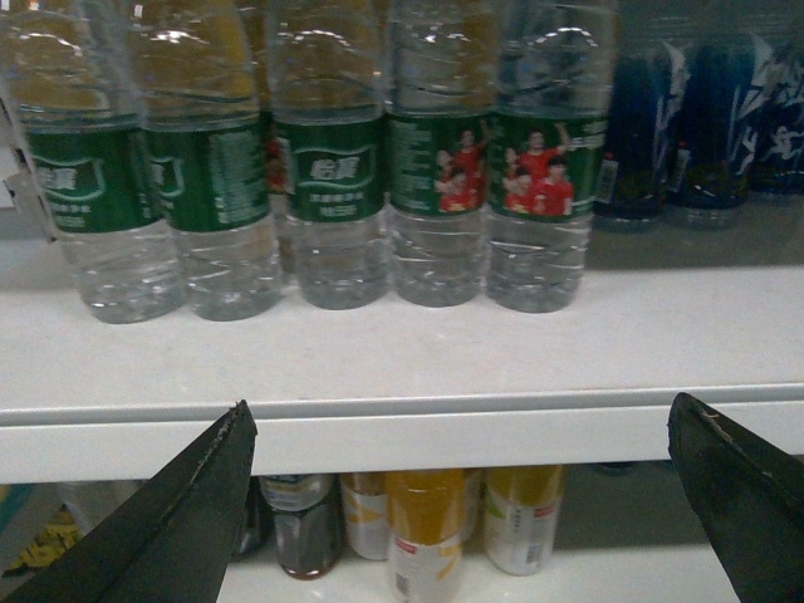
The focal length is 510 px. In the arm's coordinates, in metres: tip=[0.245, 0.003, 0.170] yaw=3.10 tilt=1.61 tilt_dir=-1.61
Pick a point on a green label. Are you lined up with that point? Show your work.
Green label: at (436, 151)
Spot straight below the gripper: below the image
Offset right in the image ≈ 0.006 m
Offset up in the image ≈ 0.207 m
Image right, in the arm's axes = (cos(yaw), sin(yaw)) = (cos(3.10), sin(3.10)) = (-0.999, 0.042)
Image up, in the arm's axes = (-sin(yaw), cos(yaw)) = (-0.042, -0.999)
Move = offset right × image right + offset up × image up = 0.006 × (-0.999, 0.042) + 0.207 × (-0.042, -0.999) = (-0.015, -0.207) m
New position = tip + move = (0.245, 0.003) + (-0.015, -0.207) = (0.230, -0.204) m
Distance to move = √((-0.015)² + (-0.207)²) = 0.208 m
Lined up (within 0.02 m)? 0.208 ≥ 0.02, so no
